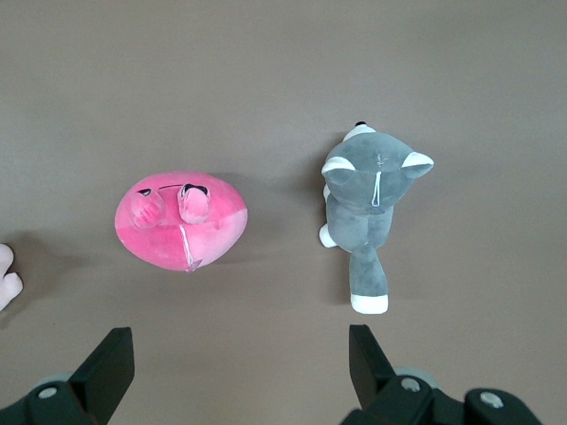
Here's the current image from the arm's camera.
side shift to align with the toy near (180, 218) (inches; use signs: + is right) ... -4
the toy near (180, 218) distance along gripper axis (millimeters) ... 301
